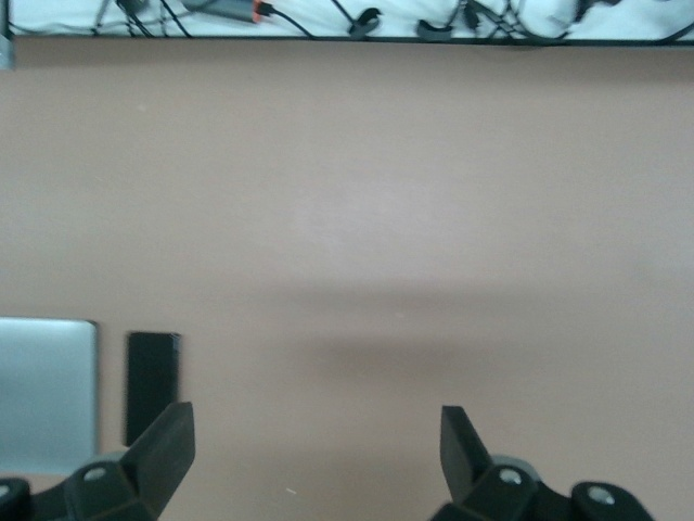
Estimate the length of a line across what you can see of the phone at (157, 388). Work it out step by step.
Actual size ~ 6.9 cm
Endpoints: (127, 388), (177, 389)
Size in pixels = sqrt((177 - 127)**2 + (389 - 388)**2) = 50 px
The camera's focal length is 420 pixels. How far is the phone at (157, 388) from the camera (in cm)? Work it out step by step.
Distance from the camera = focal length * actual size / size in pixels = 420 * 6.9 / 50 = 58.0 cm
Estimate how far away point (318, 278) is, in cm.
54.5
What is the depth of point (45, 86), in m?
0.556
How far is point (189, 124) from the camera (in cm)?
54.7
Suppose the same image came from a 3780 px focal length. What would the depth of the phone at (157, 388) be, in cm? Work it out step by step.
Distance from the camera = focal length * actual size / size in pixels = 3780 * 6.9 / 50 = 521.6 cm
